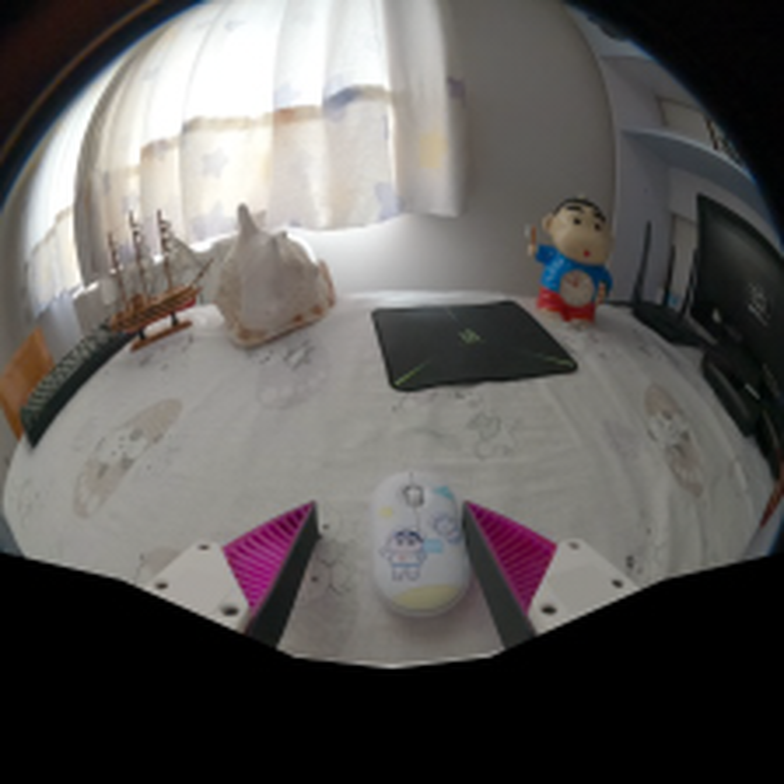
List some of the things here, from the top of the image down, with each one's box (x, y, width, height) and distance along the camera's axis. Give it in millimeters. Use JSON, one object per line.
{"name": "cartoon boy figurine", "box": [528, 200, 84, 122], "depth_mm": 413}
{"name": "large conch shell", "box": [214, 206, 122, 140], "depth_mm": 359}
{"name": "black mouse pad", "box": [371, 301, 207, 91], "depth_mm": 392}

